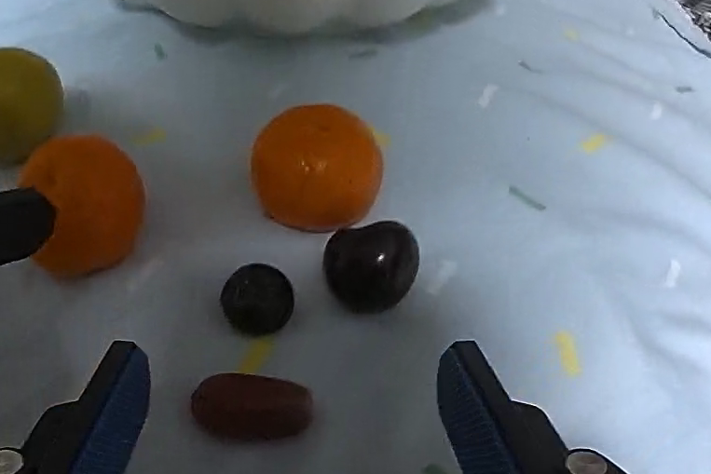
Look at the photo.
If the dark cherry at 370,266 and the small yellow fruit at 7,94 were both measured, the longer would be the small yellow fruit.
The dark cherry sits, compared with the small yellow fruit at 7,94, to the right in the photo.
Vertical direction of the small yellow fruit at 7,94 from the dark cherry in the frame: up
